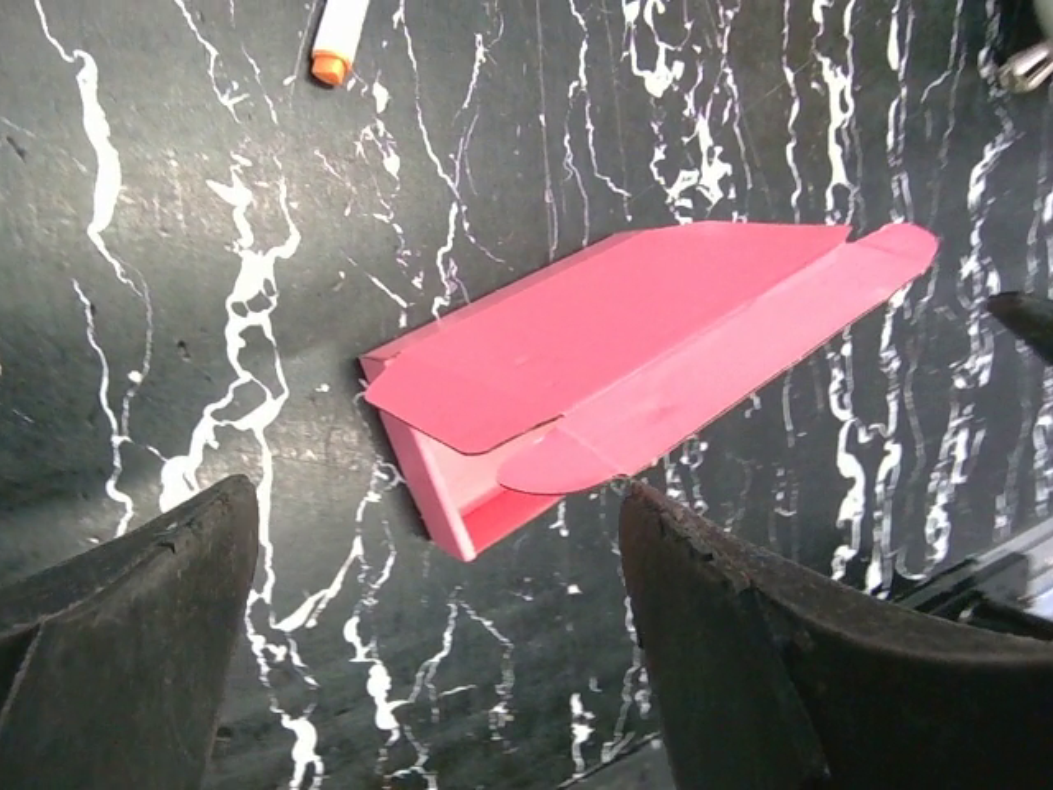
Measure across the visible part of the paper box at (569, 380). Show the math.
Physical span ≈ 16.2 cm
Endpoints: (399, 466), (847, 242)
Apparent span = √((847 - 399)² + (466 - 242)²) = 501 px
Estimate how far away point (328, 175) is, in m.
0.238
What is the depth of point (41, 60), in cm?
19.3
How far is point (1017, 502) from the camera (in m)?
0.543
